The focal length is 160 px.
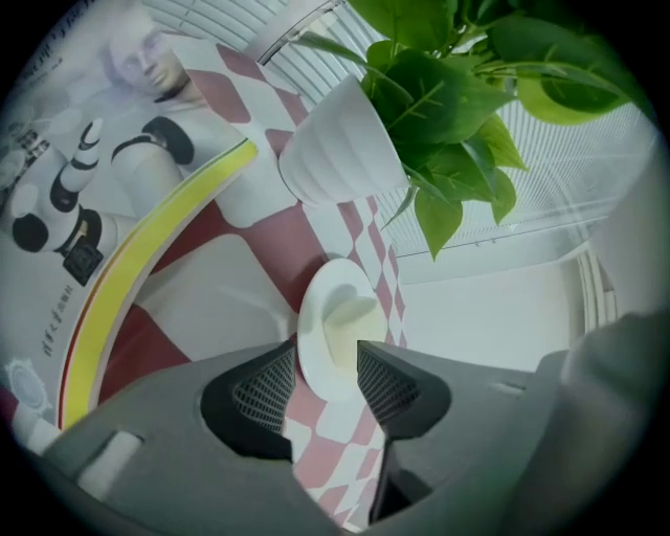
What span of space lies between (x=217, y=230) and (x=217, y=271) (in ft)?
0.08

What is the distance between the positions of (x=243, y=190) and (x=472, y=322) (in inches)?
94.13

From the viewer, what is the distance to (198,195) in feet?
0.22

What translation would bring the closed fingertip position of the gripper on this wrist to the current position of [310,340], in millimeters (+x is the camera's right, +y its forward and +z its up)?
(-28, 15, -9)

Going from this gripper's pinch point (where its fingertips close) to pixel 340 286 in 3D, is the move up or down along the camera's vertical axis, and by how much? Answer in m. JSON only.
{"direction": "up", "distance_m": 0.032}

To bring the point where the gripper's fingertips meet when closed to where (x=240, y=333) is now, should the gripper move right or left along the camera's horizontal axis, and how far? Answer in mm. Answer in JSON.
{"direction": "left", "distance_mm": 68}

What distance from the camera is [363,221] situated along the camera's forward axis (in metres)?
0.28

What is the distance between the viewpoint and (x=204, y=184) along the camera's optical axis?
67 millimetres

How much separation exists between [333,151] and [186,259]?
0.11 meters

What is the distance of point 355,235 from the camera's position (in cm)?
24.4

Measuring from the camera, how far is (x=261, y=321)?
0.10 meters

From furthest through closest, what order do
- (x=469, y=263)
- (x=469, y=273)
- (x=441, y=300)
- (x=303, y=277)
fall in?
(x=441, y=300)
(x=469, y=273)
(x=469, y=263)
(x=303, y=277)

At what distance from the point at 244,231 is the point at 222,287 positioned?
0.135 feet

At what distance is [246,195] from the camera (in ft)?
0.34

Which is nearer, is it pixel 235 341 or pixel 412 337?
pixel 235 341

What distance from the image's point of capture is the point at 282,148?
141mm

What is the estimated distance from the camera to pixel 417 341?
6.271 feet

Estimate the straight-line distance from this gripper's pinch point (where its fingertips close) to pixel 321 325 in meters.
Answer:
0.04

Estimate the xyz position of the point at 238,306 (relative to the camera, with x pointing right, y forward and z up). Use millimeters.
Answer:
(-61, 90, -25)

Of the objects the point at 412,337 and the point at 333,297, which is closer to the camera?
the point at 333,297

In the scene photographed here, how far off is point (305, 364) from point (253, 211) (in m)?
0.12

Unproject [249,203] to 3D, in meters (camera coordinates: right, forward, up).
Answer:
(-0.063, 0.105, 0.047)

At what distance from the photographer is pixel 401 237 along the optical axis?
749 millimetres

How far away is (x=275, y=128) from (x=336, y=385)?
0.936 feet

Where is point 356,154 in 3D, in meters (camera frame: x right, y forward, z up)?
(0.014, 0.089, 0.073)

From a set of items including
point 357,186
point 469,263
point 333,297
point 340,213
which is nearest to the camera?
point 357,186

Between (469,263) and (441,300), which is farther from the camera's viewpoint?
(441,300)
